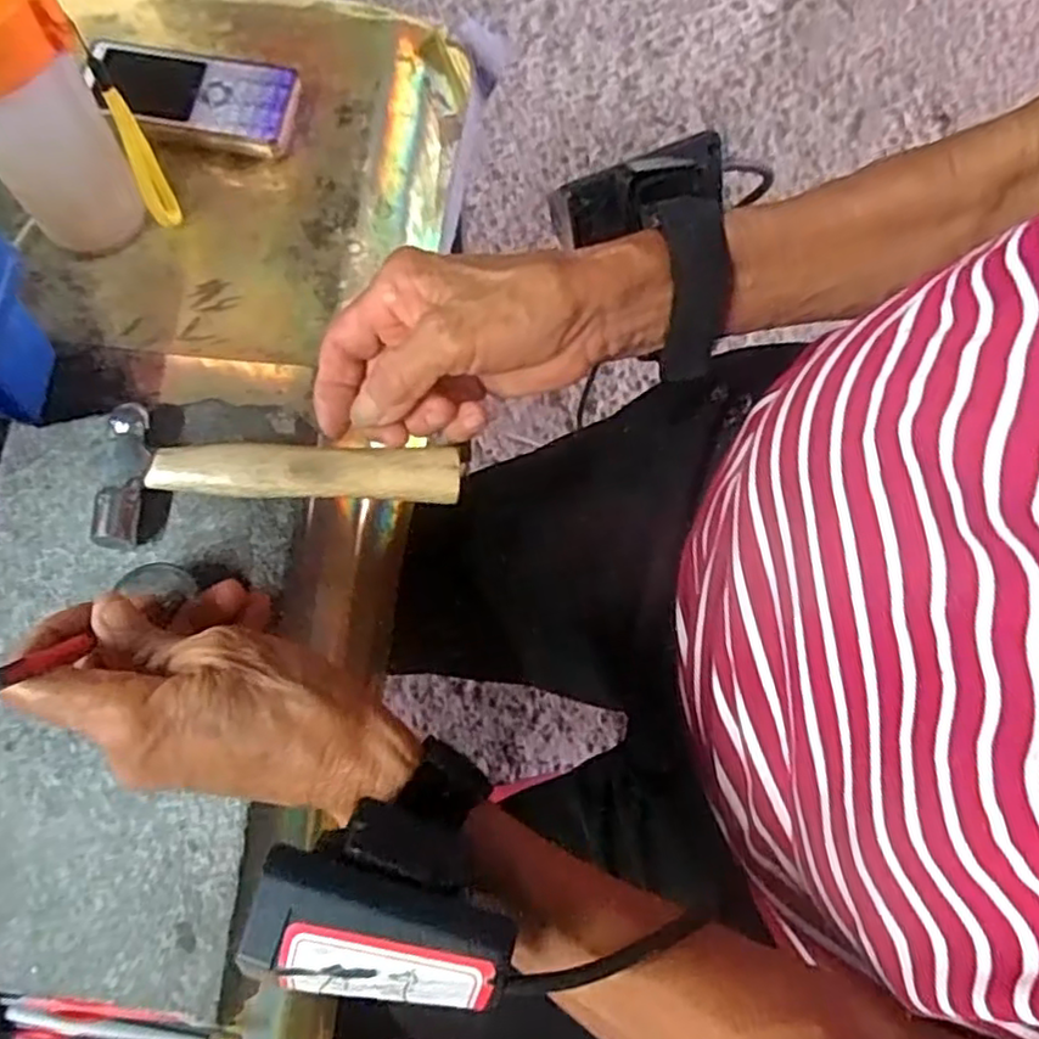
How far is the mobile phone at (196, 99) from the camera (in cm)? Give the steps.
Edge pixels: (93, 70), (300, 99)
Actual size parallel to the image plane ≈ 12.1 cm
Size in the image = √((300 - 93)² + (99 - 70)²) = 209 px
Focal length ≈ 770 px
Depth = focal length · actual size / size in the image = 770 · 12.1 / 209 = 44.6 cm
